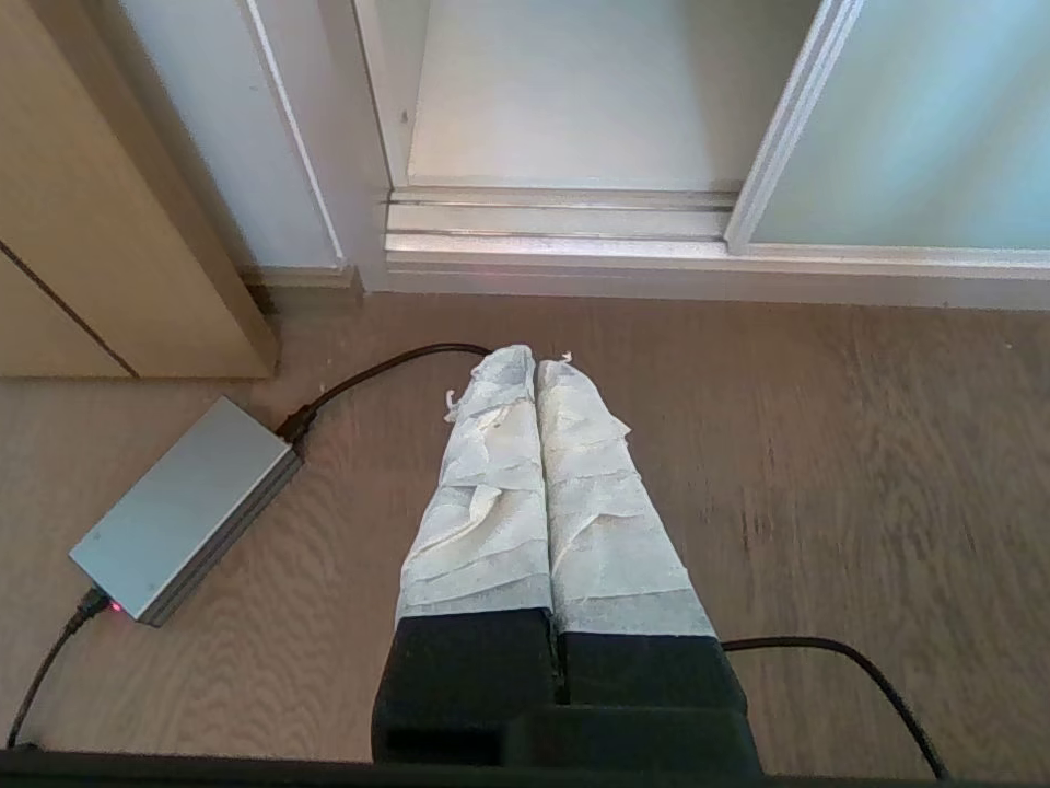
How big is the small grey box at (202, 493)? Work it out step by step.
Real size ≈ 20.8 cm
Endpoints: (109, 595), (264, 426)
Size in pixels = sqrt((264 - 109)^2 + (595 - 426)^2) = 229 px
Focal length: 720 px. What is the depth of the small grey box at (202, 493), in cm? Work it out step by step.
Distance = focal length * real size / size in pixels = 720 * 20.8 / 229 = 65.4 cm
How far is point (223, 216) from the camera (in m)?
0.702
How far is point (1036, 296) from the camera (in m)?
0.786
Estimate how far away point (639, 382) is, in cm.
79.0
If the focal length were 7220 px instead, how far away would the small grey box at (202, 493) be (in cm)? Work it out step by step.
Distance = focal length * real size / size in pixels = 7220 * 20.8 / 229 = 655.8 cm
